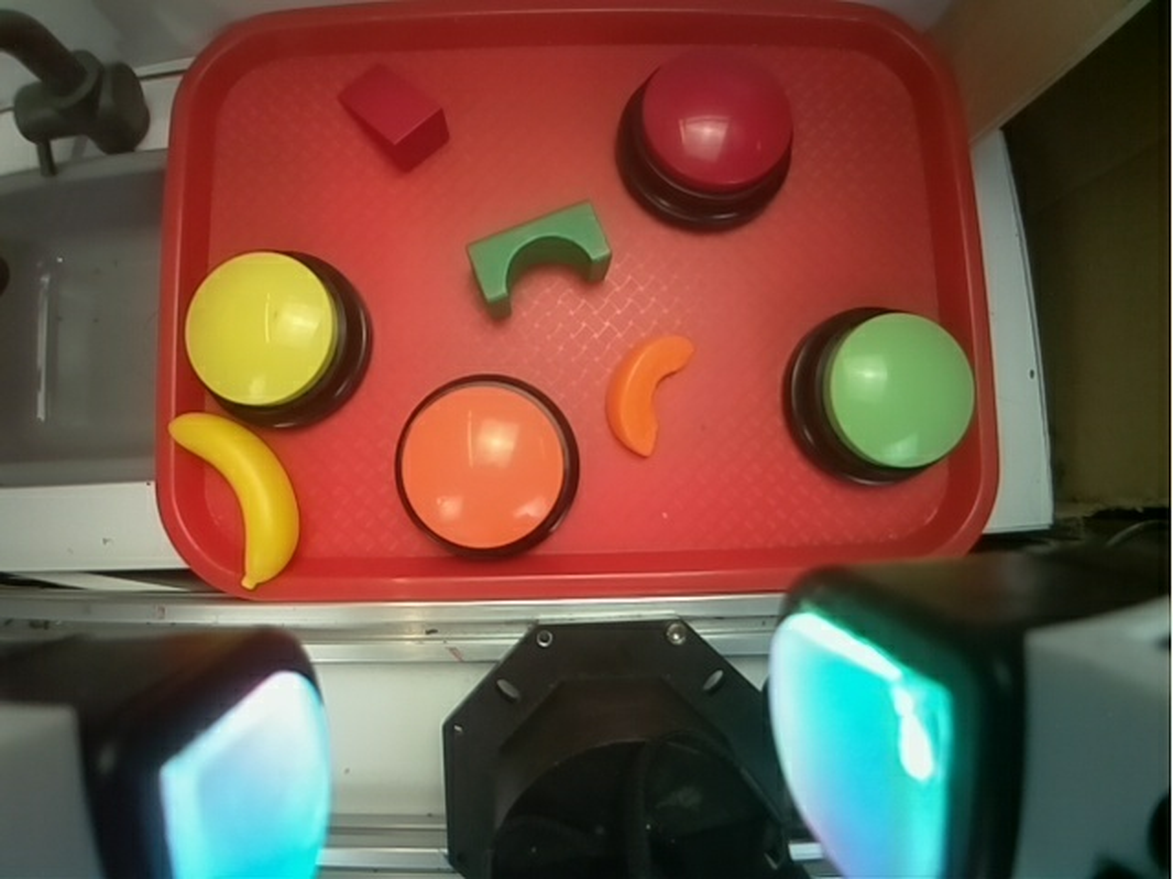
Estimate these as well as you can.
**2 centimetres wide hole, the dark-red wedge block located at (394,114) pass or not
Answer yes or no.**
no

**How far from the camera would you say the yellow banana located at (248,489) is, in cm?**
28.9 centimetres

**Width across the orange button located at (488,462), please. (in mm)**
83 millimetres

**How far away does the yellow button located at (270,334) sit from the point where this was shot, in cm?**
28.2 centimetres

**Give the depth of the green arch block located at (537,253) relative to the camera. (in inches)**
11.8 inches

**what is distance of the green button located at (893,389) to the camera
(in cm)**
27.8 centimetres

